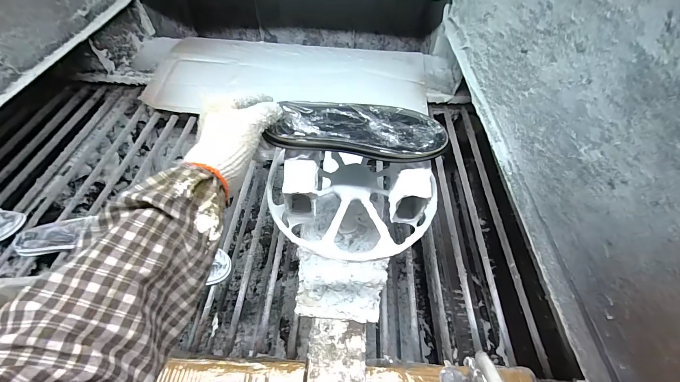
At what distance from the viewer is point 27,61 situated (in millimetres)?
828

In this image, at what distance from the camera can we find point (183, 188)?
0.276 metres

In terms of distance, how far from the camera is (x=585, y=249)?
49.3 cm

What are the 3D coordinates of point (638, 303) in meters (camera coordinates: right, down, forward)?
(0.395, 0.149, 0.400)

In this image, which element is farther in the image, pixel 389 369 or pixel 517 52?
pixel 517 52

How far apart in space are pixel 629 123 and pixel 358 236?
0.474 meters

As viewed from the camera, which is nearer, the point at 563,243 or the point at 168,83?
the point at 563,243

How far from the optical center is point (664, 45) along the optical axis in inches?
15.48

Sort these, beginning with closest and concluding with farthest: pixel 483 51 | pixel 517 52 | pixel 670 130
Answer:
pixel 670 130
pixel 517 52
pixel 483 51

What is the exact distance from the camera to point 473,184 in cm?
121.0

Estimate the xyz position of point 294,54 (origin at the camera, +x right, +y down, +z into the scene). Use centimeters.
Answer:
(-18.8, -56.4, 124.5)

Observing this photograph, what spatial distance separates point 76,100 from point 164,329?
1256 millimetres

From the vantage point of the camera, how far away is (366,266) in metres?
0.620

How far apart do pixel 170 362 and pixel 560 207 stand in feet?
2.515

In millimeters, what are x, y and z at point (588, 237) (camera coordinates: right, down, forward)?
(401, 75, 489)

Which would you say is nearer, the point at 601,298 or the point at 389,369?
the point at 601,298

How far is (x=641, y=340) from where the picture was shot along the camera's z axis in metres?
0.394

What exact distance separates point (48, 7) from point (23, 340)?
1.125 meters

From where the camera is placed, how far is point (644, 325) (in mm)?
391

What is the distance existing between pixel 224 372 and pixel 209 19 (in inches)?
68.15

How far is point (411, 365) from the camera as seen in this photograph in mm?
577

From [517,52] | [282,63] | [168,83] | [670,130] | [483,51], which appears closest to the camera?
[670,130]

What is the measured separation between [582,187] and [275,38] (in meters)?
1.629
